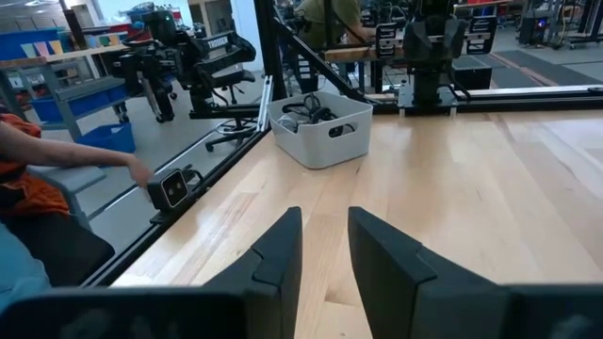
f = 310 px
- Along the approach axis only, how far from the fingertips to the white bin seen at column 317, row 150?
- roughly 14.8 inches
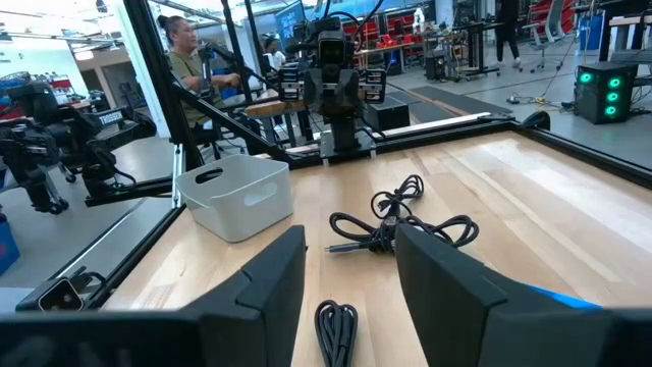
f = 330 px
- Along the approach axis only, how far from the fingertips to the white container seen at column 236, row 194?
- roughly 13.3 inches
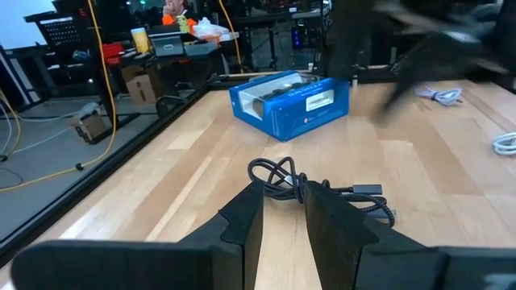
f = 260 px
- Along the approach axis only, how far from the fingertips to the blue box seen at column 291, row 101?
- roughly 13.9 inches
